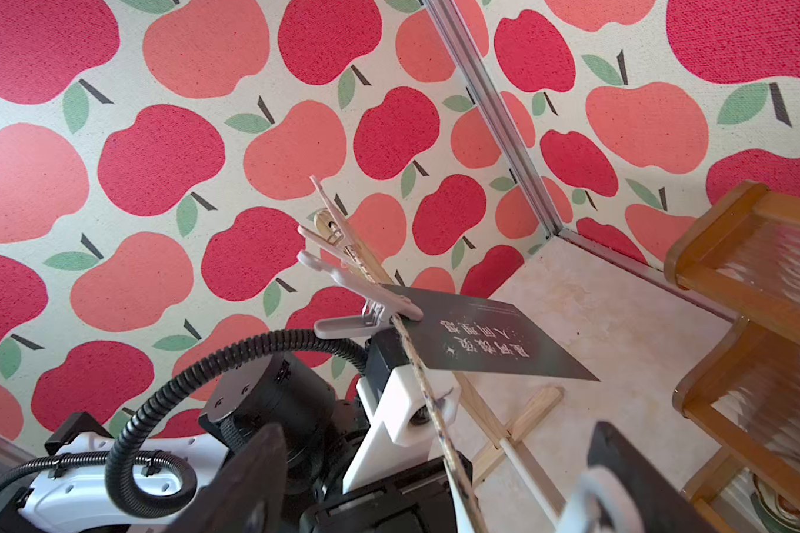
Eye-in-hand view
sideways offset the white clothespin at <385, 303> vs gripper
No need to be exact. For the white clothespin at <385, 303>: 1 in left.
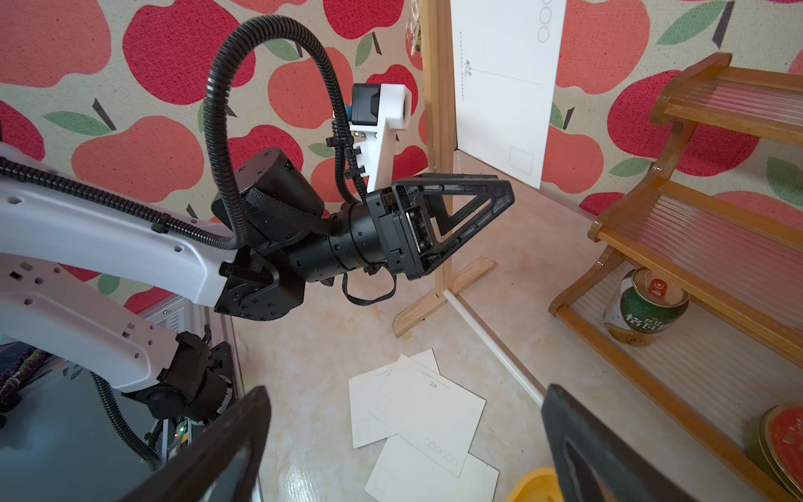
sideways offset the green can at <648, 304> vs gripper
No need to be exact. For the green can at <648, 304>: 11 in right.
